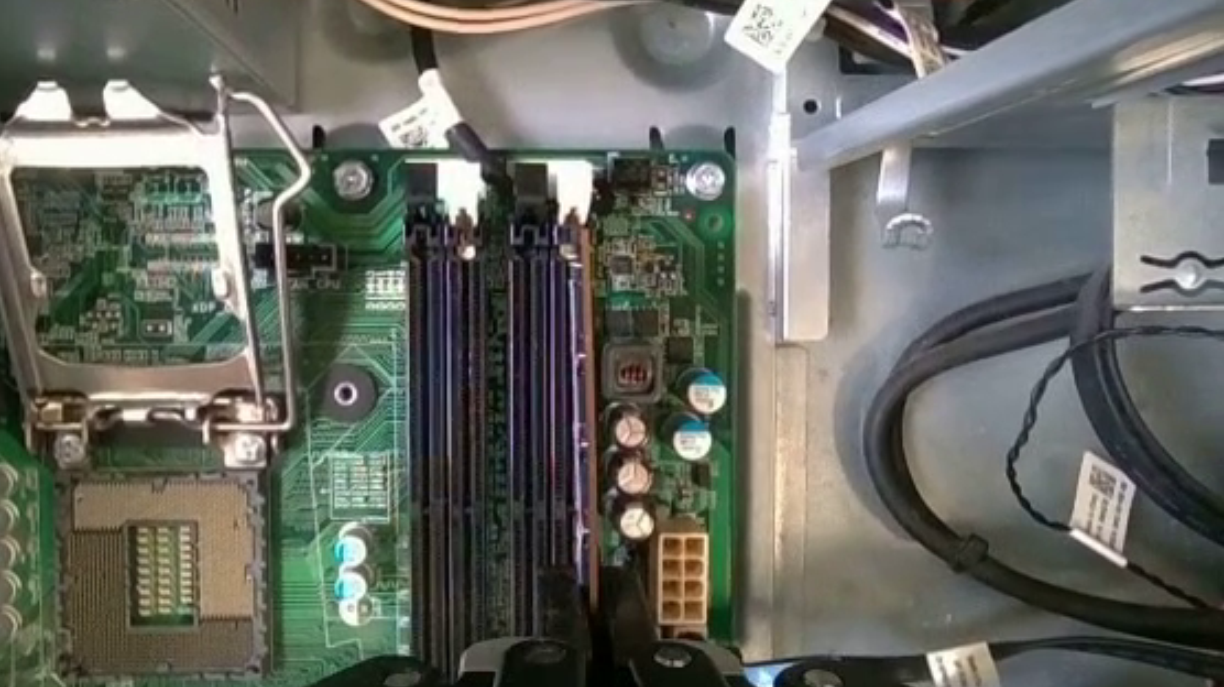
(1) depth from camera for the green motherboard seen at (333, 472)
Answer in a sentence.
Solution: In camera coordinates, the green motherboard seen at (333, 472) has a depth of 0.180 metres.
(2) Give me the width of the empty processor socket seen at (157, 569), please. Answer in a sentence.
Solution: The empty processor socket seen at (157, 569) has a width of 0.041 metres.
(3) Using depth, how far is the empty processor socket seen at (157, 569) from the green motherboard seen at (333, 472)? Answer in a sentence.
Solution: The 3D distance between the empty processor socket seen at (157, 569) and the green motherboard seen at (333, 472) comes to 0.041 metres.
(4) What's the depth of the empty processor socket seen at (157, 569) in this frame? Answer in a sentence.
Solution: The z-distance from the camera to the empty processor socket seen at (157, 569) is 0.178 metres.
